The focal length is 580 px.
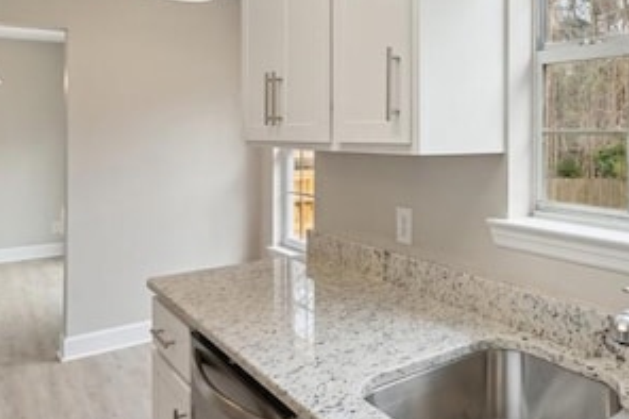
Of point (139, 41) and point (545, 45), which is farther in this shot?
point (139, 41)

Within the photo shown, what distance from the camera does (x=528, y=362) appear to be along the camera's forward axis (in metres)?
1.40

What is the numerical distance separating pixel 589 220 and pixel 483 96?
425mm

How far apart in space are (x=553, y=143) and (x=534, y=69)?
0.72 ft

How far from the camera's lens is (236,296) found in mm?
1933

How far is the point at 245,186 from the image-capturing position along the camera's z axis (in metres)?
4.76

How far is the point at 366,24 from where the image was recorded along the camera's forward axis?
1.50 meters

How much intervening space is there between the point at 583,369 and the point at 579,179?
0.49 m

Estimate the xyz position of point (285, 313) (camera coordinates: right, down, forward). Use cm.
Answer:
(-6, 28, 175)

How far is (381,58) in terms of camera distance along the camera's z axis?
4.79 feet

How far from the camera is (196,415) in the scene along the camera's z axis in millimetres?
1732

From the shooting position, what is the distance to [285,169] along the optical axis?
4572 millimetres

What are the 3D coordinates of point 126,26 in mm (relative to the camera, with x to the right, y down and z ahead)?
(-1226, -1256, 4115)

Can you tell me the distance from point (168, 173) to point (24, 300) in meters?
2.00

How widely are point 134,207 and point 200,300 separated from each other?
2.58 meters

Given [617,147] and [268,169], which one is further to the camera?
[268,169]

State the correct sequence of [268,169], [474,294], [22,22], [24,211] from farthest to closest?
[24,211] → [268,169] → [22,22] → [474,294]

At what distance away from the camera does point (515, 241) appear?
4.99 ft

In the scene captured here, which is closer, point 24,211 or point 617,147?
point 617,147

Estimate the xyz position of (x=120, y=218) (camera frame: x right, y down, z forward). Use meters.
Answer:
(-1.24, 0.02, 4.27)

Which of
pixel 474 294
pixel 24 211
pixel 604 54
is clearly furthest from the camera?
pixel 24 211

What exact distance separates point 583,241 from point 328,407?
68cm

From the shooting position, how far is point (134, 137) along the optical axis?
424cm
